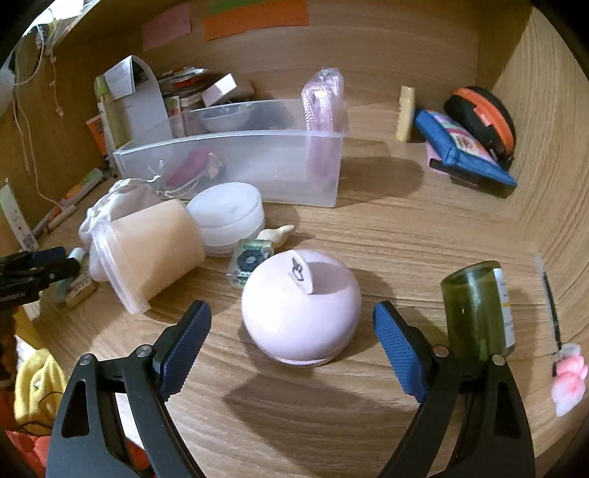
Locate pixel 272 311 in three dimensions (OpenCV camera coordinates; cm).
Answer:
(-0.8, 2.9, 9.5)

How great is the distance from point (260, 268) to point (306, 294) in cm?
2.8

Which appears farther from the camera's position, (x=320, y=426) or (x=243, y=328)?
(x=243, y=328)

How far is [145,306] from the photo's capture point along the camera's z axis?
0.370ft

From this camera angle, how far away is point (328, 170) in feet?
0.579

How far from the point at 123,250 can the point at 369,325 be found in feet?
0.484

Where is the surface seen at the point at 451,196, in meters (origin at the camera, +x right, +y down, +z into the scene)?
(0.189, -0.056, 0.215)

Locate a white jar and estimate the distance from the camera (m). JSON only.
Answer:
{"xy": [228, 213], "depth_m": 0.162}

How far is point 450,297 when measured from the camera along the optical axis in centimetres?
10.6

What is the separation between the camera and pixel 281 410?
0.305 ft

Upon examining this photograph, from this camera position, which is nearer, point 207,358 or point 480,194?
point 207,358

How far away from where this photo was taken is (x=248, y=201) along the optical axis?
0.170m

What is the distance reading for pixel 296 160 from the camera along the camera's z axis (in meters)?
0.175

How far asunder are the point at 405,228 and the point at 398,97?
0.299 metres

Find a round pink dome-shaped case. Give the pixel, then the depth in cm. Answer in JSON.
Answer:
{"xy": [300, 313], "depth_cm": 9.3}

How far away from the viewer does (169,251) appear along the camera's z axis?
0.124 metres

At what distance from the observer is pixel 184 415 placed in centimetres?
8.8

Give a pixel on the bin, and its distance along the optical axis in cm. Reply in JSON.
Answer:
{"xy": [239, 162], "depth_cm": 18.6}

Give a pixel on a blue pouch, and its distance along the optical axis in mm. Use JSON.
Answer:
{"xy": [460, 147], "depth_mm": 193}

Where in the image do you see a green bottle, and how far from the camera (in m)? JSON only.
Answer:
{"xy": [475, 309], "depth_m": 0.087}

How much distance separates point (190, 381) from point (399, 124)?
16.85 inches

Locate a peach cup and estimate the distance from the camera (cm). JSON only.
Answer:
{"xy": [155, 246], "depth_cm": 11.7}
